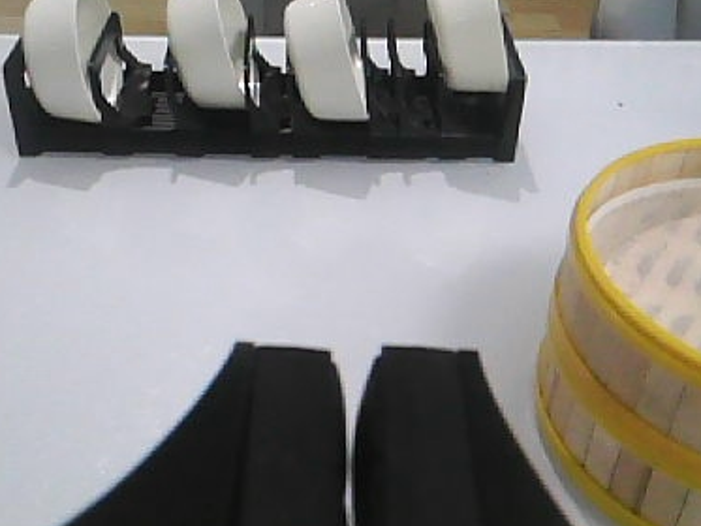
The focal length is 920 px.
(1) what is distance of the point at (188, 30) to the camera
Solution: 70.0 cm.
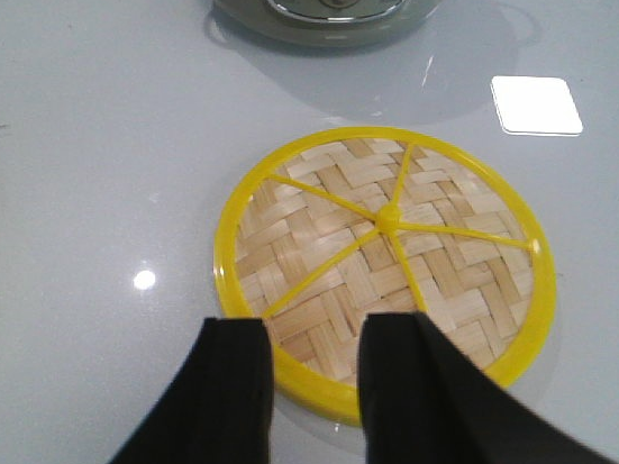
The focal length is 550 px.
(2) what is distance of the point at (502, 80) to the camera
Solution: 49.5 cm.
